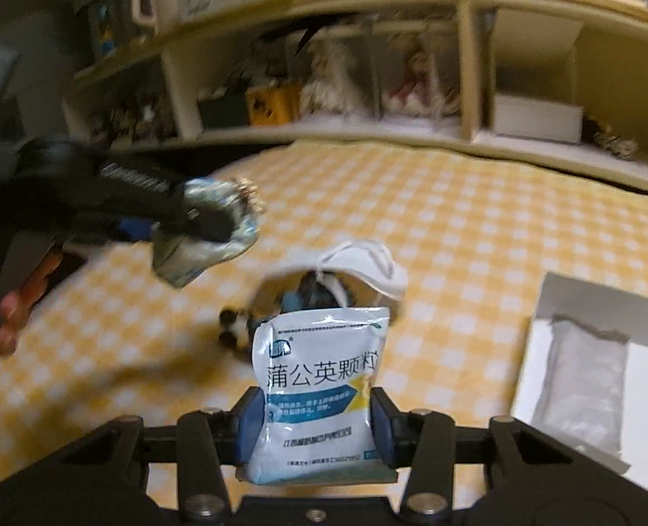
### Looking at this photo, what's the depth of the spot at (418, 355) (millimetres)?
299 millimetres.

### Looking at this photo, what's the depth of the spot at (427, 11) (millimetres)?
547 millimetres.

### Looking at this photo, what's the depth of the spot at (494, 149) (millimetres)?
569 millimetres.

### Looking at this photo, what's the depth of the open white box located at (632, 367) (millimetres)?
235 millimetres.

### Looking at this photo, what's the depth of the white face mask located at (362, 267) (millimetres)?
326 millimetres.

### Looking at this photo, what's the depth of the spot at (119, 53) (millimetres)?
851 millimetres.

